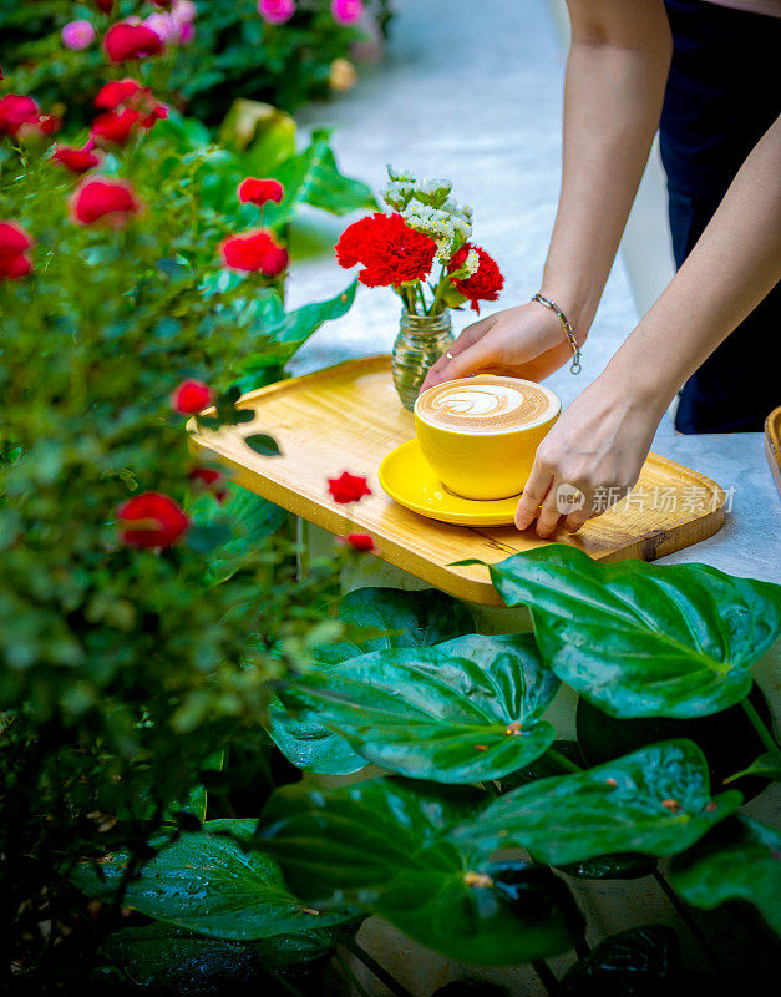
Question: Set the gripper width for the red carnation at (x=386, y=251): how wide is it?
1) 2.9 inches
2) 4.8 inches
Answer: 1

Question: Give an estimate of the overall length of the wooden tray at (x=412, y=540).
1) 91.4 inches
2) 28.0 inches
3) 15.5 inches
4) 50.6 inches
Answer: 3

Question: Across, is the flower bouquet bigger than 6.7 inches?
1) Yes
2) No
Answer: 2

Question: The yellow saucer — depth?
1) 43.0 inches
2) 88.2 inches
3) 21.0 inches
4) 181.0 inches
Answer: 1

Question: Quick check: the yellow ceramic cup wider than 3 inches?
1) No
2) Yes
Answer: 2

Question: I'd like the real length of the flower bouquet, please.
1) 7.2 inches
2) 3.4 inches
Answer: 1

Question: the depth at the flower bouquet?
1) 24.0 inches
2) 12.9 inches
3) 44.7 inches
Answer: 3

